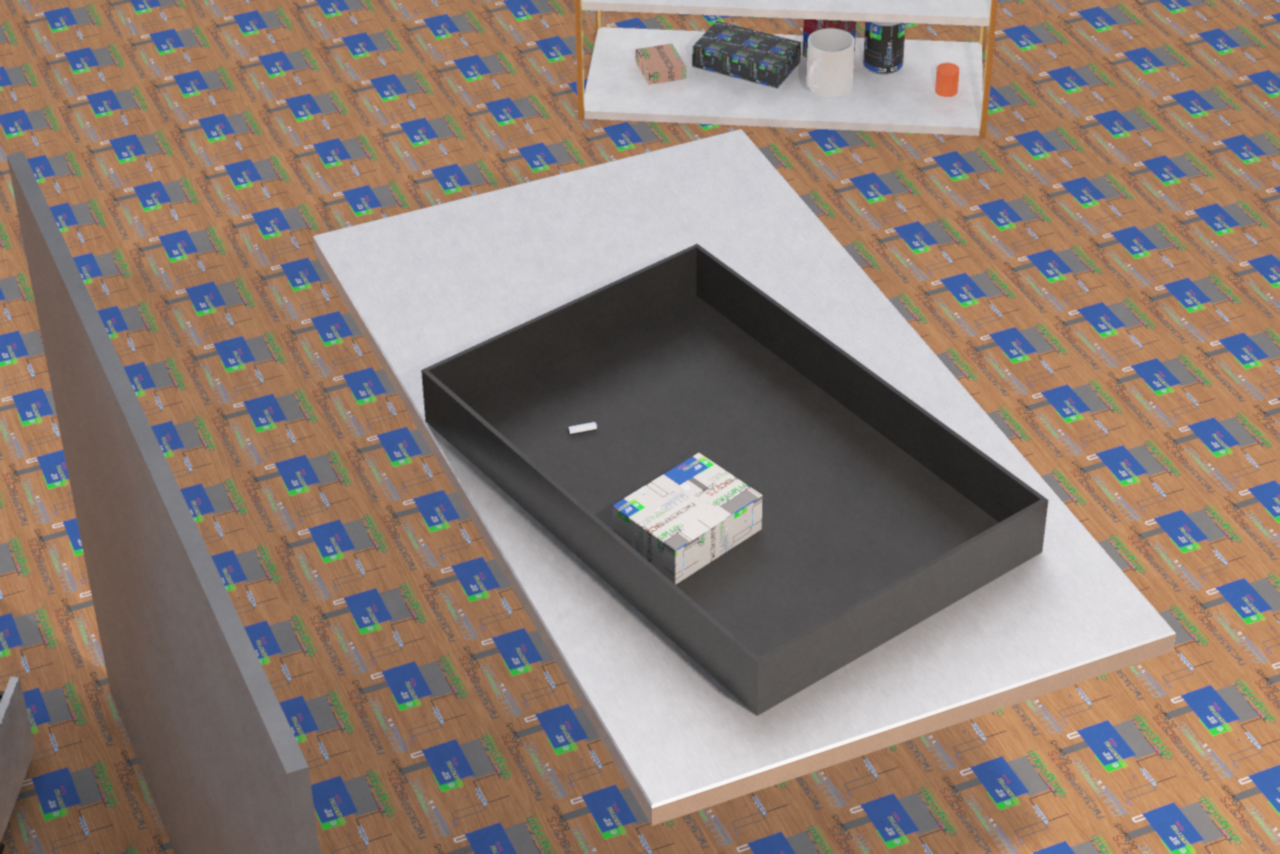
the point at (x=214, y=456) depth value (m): 4.02
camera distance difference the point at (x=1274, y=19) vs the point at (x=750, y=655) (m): 2.39
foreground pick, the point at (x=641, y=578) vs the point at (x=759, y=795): point at (x=641, y=578)
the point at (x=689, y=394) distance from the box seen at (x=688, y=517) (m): 0.28
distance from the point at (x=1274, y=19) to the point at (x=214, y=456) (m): 2.26
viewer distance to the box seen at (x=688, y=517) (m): 2.80
